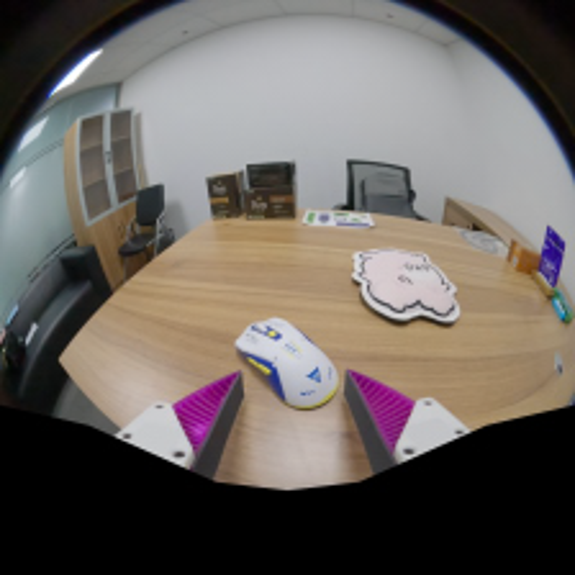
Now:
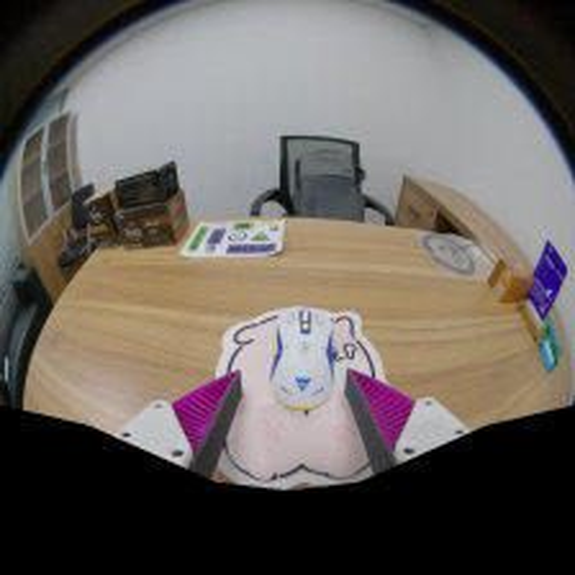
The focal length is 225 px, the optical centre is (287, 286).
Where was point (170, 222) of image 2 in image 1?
[293, 201]
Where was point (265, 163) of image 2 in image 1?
[330, 183]
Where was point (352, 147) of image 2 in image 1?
[405, 172]
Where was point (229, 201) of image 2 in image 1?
hidden
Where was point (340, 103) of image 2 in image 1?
[391, 133]
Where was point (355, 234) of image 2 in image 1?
[416, 225]
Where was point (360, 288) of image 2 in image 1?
[425, 247]
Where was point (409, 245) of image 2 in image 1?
[452, 234]
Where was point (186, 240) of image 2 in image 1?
[301, 216]
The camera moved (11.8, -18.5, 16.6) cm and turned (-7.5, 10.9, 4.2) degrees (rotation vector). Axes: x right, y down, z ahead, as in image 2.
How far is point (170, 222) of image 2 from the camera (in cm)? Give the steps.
In image 1: (293, 201)
Lens distortion: too large to triangulate
Depth by eye ≈ 39.2 cm
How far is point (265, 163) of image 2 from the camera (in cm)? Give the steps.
In image 1: (330, 183)
Lens distortion: too large to triangulate
Depth by eye ≈ 137.6 cm
